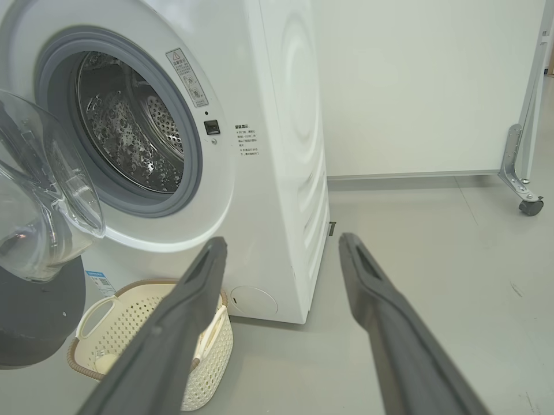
Which object, the surface at (32, 329) or the surface at (133, 191), has more distance to the camera?
the surface at (133, 191)
Looking at this photo, would you say the surface at (96, 41) is nearer to the camera than the surface at (130, 290)?
yes
Between the drum at (134, 133) and the surface at (280, 176), which is further from where the shot was taken?
the drum at (134, 133)
Tell me how far into the scene the surface at (313, 78) sits, measured from the camera.
~64.0 centimeters
At what distance from the camera does the surface at (503, 361) appear?
~51.3 centimeters
Please give distance of the drum at (134, 133) from the surface at (130, 290).
~35.8 centimeters
